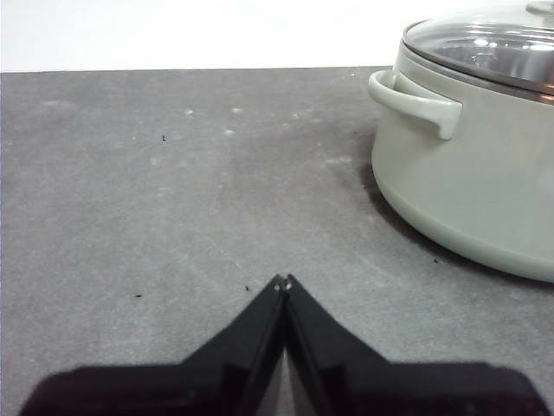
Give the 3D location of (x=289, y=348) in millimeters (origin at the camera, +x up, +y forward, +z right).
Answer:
(-39, 111, 2)

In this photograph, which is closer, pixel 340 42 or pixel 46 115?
pixel 46 115

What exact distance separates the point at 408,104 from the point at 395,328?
0.141 meters

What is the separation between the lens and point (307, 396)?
85 mm

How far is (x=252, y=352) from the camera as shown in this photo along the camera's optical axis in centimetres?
8.2

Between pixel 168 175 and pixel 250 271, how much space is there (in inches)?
6.20

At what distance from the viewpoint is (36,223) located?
0.320m

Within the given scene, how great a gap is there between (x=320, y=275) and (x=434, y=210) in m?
0.094

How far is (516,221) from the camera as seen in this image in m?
0.245

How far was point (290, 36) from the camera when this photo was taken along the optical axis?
701 mm

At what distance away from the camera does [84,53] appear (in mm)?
647

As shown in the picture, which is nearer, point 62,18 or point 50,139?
point 50,139

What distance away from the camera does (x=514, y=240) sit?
0.252 meters

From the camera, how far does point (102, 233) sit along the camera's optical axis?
1.029ft

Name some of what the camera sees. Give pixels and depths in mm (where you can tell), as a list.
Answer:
- pot (472, 165): 248 mm
- lid (489, 43)

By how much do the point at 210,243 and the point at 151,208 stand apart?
7.4cm

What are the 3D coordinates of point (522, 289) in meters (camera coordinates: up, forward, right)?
(-0.058, 0.283, 0.171)

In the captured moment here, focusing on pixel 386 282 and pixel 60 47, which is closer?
pixel 386 282
